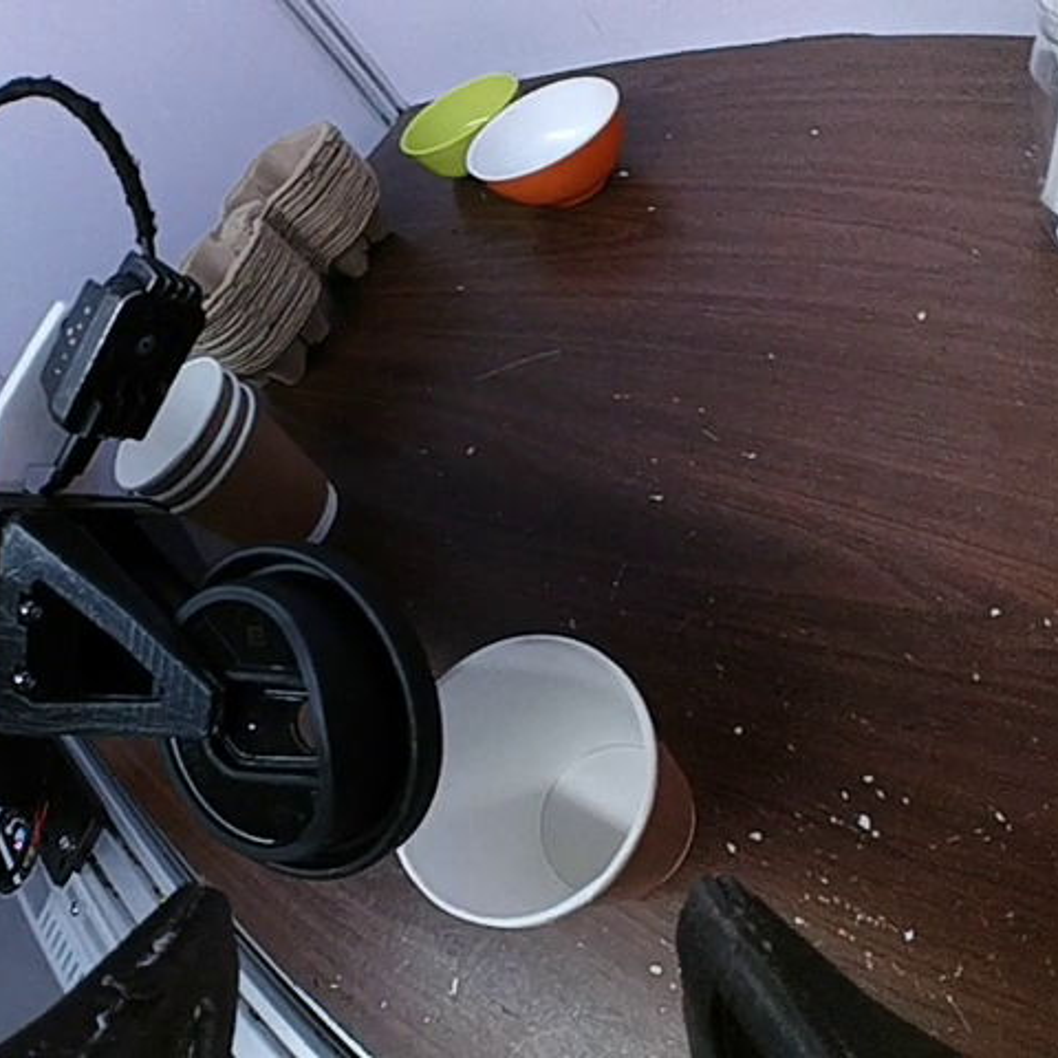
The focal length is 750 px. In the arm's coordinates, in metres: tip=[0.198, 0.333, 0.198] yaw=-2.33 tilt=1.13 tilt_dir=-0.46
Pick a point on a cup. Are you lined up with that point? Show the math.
Cup: at (217, 461)
Where the gripper would land if it went straight down: (745, 943)
Offset right in the picture ≈ -0.195 m
Offset up in the picture ≈ 0.241 m
Picture right, in the arm's axes = (cos(yaw), sin(yaw)) = (cos(-2.33), sin(-2.33)) = (-0.688, -0.725)
Picture up, in the arm's axes = (-sin(yaw), cos(yaw)) = (0.725, -0.688)
Move = offset right · picture right + offset up · picture up = -0.195 · (-0.688, -0.725) + 0.241 · (0.725, -0.688) = (0.309, -0.024) m
Goal = tip + move = (0.198, 0.333) + (0.309, -0.024) = (0.507, 0.309) m
Length of the move = √(0.309² + (-0.024)²) = 0.310 m
Lined up (within 0.02 m)? 0.310 ≥ 0.02, so no
